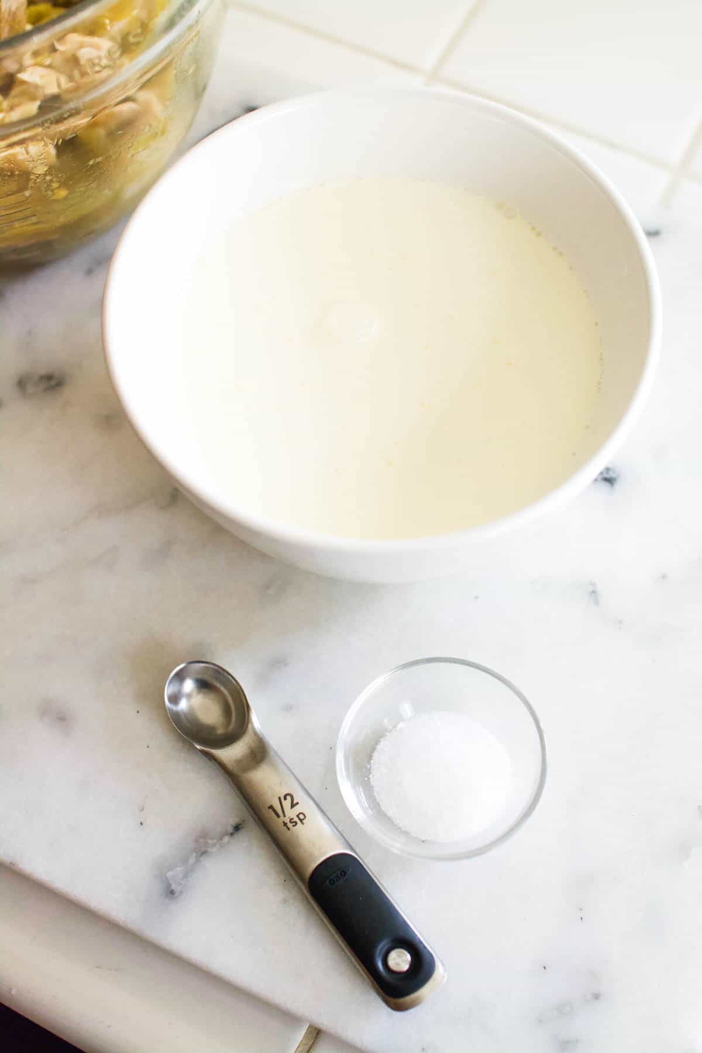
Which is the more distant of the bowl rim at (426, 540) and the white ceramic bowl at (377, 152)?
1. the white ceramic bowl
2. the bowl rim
1
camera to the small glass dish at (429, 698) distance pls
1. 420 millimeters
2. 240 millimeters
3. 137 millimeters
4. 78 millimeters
1
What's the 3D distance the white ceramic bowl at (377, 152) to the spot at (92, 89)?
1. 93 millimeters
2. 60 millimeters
1
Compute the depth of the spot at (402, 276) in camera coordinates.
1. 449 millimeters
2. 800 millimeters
1
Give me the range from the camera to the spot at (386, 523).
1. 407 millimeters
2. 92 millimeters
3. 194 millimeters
1
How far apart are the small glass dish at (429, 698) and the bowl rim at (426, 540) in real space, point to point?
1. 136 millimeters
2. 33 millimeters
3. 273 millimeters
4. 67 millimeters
4
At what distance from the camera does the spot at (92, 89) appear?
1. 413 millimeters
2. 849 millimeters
1
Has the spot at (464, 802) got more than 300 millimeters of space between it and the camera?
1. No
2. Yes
2
